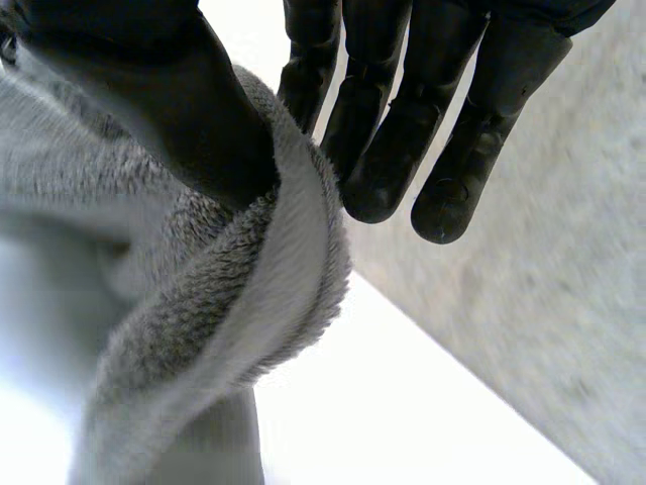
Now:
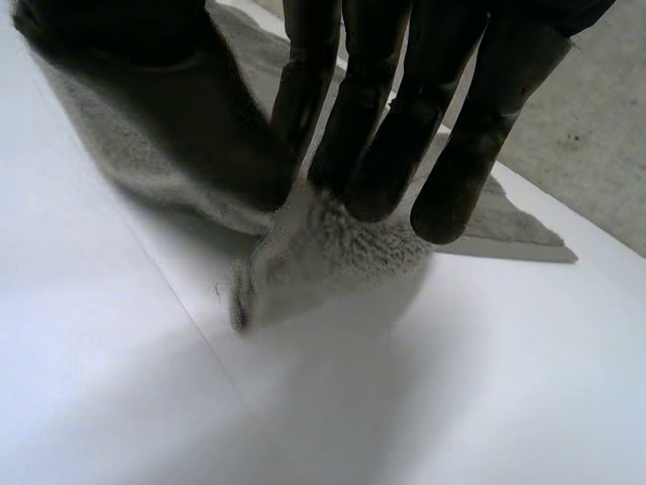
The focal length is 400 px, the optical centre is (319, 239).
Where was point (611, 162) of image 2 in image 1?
[627, 424]
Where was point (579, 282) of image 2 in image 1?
out of view
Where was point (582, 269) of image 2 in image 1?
out of view
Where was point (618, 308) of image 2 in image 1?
out of view
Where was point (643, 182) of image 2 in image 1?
out of view
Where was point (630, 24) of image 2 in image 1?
[620, 279]
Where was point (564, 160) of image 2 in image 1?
[571, 409]
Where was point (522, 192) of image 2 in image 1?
[524, 445]
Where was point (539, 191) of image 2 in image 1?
[546, 443]
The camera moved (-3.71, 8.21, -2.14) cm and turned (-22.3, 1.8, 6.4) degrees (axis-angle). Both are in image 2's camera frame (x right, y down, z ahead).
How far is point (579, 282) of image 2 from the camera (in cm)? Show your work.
Same point in image 1: out of view, so can't triangulate
Depth ≈ 40.5 cm
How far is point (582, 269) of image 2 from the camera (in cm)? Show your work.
Same point in image 1: out of view, so can't triangulate
Depth ≈ 42.4 cm
